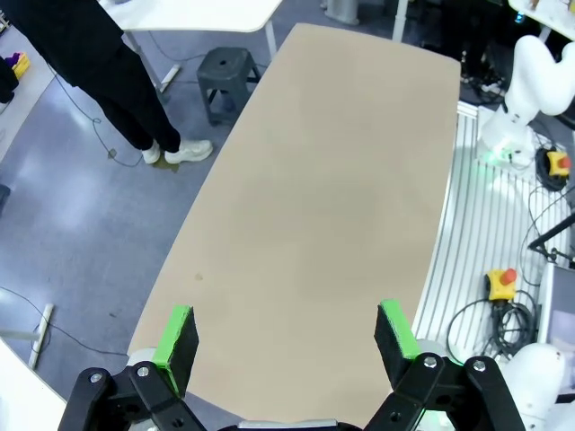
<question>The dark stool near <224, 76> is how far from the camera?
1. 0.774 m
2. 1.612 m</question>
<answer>2. 1.612 m</answer>
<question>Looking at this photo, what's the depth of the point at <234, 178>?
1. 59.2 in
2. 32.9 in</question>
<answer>2. 32.9 in</answer>
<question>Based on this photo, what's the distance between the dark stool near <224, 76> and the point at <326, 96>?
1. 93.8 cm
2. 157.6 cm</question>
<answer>1. 93.8 cm</answer>
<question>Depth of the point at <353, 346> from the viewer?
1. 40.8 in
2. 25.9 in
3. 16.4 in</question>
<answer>2. 25.9 in</answer>
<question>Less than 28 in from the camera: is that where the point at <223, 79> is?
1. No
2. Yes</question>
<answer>1. No</answer>
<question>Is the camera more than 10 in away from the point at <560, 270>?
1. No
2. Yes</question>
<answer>2. Yes</answer>
